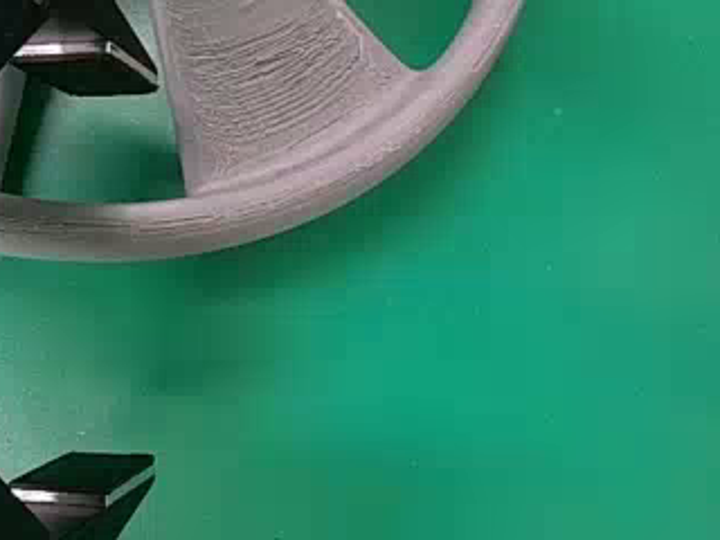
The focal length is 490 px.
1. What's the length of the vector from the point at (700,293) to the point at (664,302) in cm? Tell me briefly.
Just about 2.7 cm.
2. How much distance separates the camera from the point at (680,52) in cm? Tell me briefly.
25.3 cm, roughly.
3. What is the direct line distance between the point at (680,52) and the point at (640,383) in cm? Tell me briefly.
Roughly 18.2 cm.
